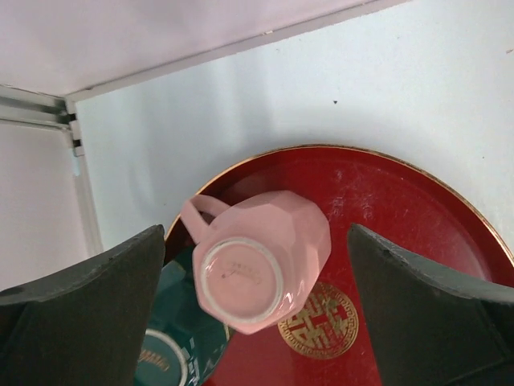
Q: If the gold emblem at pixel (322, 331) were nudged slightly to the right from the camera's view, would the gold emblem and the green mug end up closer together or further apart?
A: further apart
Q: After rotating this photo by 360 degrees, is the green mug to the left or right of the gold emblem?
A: left
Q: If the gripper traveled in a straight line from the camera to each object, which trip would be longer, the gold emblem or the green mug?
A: the gold emblem
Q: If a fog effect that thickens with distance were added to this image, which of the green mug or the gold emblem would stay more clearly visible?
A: the green mug
